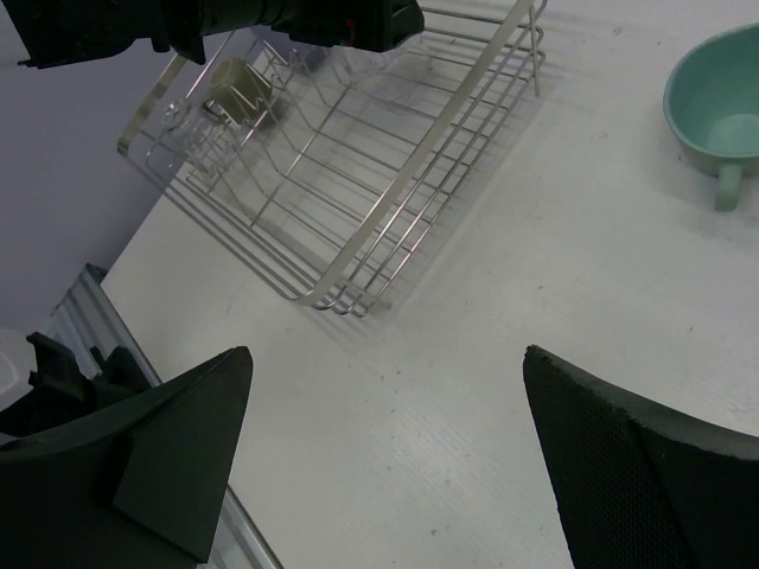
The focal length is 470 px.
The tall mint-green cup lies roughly 31.6cm from the fingertips.
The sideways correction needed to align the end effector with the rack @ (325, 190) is 6.8cm left.
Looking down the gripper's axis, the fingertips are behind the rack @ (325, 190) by 32.3cm.
